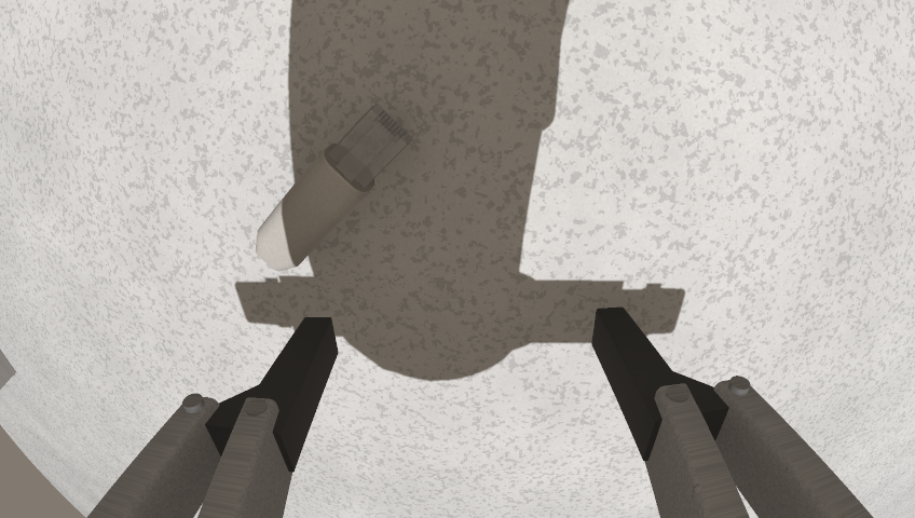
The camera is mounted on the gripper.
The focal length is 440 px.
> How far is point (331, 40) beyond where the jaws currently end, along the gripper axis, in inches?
Close to 0.3 inches.
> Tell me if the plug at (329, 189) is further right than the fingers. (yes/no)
No.
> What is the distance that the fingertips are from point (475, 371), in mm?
Looks like 30 millimetres.
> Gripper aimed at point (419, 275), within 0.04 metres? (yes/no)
Yes.
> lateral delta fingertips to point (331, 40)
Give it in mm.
Should be 31 millimetres left.
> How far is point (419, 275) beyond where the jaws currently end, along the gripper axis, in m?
That'd be 0.013 metres.
